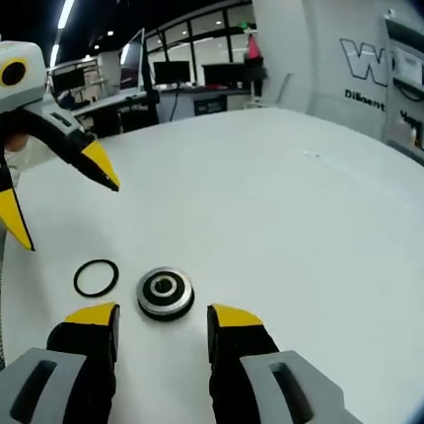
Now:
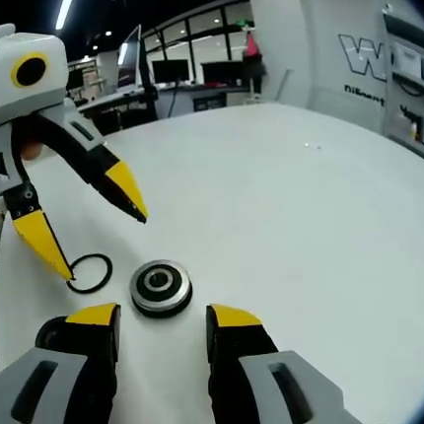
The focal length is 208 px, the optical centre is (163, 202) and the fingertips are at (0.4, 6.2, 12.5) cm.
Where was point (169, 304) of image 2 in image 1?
[173, 308]
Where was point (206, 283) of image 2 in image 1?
[207, 288]
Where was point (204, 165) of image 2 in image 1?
[205, 171]
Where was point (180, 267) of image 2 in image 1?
[183, 274]
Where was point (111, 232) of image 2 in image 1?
[115, 234]
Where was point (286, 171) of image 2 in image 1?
[285, 178]
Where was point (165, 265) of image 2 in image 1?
[169, 272]
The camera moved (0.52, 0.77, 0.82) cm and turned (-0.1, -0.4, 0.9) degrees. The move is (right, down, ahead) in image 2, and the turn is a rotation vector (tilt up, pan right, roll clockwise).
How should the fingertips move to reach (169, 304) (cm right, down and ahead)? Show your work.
Same point in image 1: (173, 308)
Lens distortion: too large to triangulate
Depth by eye: about 12.0 cm
Right of the camera: about 0.4 cm
Down from the camera: about 6.4 cm
Offset = (right, down, depth) - fingertips = (0.4, 6.4, 12.0) - (0.4, 6.2, 12.5) = (0.0, 0.2, -0.5) cm
Between the fingers? yes
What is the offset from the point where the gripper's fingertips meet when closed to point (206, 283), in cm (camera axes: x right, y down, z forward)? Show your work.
Same point in image 1: (207, 288)
Lens distortion: small
With the camera's turn undone = (207, 288) rotated by (0.1, 0.4, -0.9) degrees = (210, 287)
Shift in x = 210 - 206 = 4 px, too small to triangulate
Depth by eye: about 14.8 cm
Right of the camera: about 3.3 cm
Down from the camera: about 6.2 cm
Offset = (right, down, depth) - fingertips = (3.3, 6.2, 14.8) - (0.4, 6.2, 12.5) = (2.9, 0.0, 2.3) cm
Between the fingers? no
